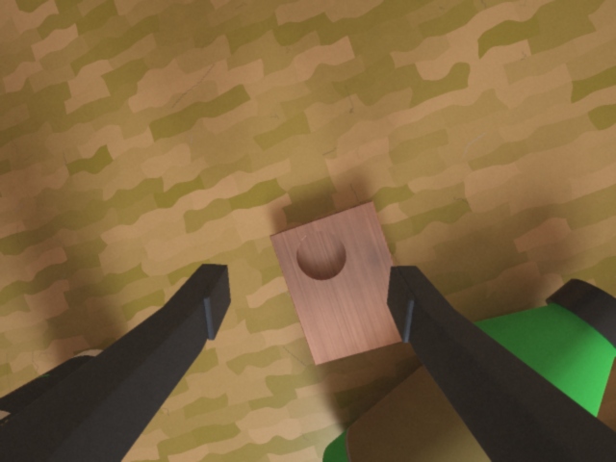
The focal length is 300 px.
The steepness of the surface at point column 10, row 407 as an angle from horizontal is 90°.
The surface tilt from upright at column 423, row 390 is 14°.
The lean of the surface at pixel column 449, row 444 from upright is 57°.
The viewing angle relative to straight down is 9°.
